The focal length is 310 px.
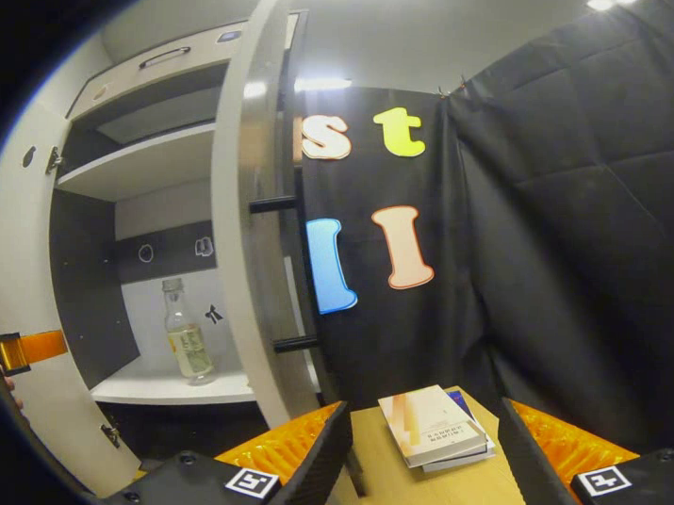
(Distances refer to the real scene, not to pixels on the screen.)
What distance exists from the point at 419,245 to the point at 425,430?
67.5 centimetres

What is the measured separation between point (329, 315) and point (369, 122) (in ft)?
2.659

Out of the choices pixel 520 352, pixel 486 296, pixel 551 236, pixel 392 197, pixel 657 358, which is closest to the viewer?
pixel 657 358

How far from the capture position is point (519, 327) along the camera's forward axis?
0.753 metres

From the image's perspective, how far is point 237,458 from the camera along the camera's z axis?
8.4 centimetres

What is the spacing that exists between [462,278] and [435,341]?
272 millimetres

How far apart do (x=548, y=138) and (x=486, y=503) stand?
1005 millimetres

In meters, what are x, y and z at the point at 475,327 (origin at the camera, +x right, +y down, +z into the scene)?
(0.471, 0.295, 0.931)

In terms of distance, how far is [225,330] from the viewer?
65.3cm

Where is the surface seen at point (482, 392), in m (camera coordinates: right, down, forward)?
(0.501, 0.583, 0.895)

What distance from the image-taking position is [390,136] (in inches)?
42.35

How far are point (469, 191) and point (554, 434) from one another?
3.464 ft

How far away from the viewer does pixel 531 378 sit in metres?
0.712

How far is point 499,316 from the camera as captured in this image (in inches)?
32.86

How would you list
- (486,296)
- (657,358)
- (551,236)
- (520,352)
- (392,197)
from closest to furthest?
(657,358) → (551,236) → (520,352) → (486,296) → (392,197)

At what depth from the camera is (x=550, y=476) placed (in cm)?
4.9

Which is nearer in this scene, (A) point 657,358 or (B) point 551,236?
(A) point 657,358

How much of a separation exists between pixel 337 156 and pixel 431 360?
2.791 ft

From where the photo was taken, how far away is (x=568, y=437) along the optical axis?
6.6cm

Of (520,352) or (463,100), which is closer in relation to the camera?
(520,352)

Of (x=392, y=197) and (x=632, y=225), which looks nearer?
(x=632, y=225)

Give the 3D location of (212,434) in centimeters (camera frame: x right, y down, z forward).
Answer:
(-35.0, 47.5, 57.5)

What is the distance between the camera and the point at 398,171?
104.5cm
